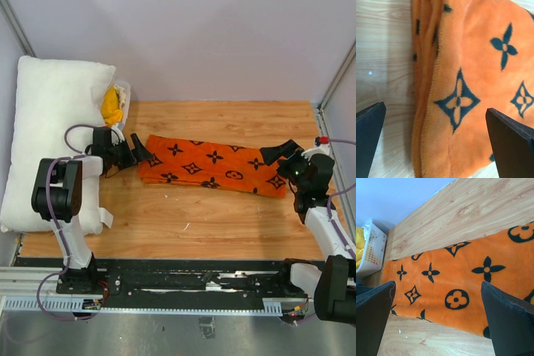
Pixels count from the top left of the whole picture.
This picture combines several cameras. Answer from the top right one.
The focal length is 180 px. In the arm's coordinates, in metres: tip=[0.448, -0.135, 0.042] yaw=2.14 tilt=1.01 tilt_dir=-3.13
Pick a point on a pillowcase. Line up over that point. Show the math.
Pillowcase: pixel (481, 80)
Where the gripper would land: (433, 107)
Error right in the picture ≈ 0.068 m
Error up in the picture ≈ 0.023 m
Picture right, in the arm's axes = (cos(yaw), sin(yaw)) = (cos(2.14), sin(2.14)) = (-0.539, 0.842)
Picture up, in the arm's axes = (-sin(yaw), cos(yaw)) = (-0.842, -0.539)
Move = error right * picture right + error up * picture up = 0.068 * (-0.539, 0.842) + 0.023 * (-0.842, -0.539) = (-0.056, 0.045) m
Goal = tip + move = (0.448, -0.135) + (-0.056, 0.045) = (0.392, -0.090) m
Distance to move = sqrt((-0.056)^2 + 0.045^2) = 0.072 m
Lined up to begin with (within 0.02 m)? 0.072 >= 0.02, so no
